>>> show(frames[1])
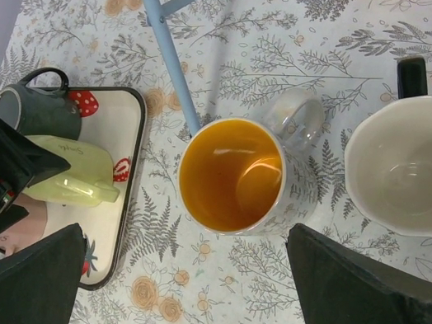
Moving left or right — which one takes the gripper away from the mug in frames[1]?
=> left
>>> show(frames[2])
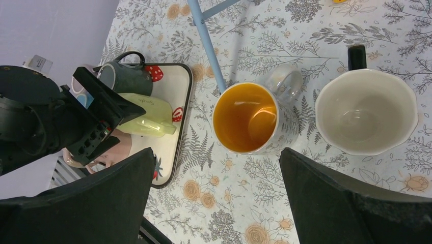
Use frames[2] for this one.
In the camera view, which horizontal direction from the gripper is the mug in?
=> right
